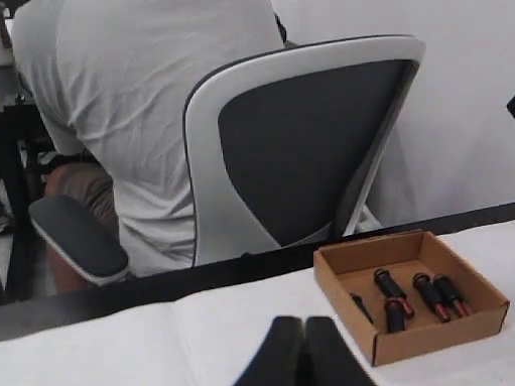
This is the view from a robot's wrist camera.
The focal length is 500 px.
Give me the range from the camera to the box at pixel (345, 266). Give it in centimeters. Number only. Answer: 61
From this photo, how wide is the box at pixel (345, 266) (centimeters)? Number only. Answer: 16
